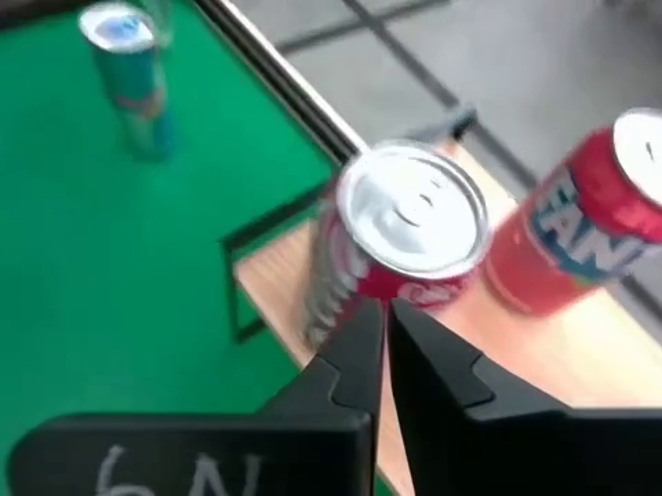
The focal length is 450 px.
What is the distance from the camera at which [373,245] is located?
0.148 metres

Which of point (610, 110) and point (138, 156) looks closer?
point (138, 156)

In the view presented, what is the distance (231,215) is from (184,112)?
139 mm

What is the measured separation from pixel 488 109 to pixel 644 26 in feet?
4.224

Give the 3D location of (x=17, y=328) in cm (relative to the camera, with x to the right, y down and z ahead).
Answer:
(-25.1, 6.5, 36.8)

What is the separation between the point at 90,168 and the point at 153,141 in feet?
0.227

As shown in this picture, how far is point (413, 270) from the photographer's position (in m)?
0.146

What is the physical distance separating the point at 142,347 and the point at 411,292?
0.300 m

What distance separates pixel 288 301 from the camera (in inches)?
10.24

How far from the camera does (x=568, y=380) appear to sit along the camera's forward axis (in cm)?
26.5

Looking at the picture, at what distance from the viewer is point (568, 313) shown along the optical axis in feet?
0.936

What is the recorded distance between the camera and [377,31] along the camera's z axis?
1.895m

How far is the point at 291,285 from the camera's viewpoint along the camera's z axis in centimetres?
26.5

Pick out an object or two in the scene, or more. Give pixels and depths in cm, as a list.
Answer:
- orange soda can (602, 207): 19.1 cm

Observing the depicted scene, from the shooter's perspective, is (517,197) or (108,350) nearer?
(108,350)

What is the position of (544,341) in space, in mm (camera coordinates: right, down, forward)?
(133, 58, 274)

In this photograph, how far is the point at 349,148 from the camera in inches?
19.37

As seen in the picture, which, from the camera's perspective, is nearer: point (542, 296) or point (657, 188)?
point (657, 188)
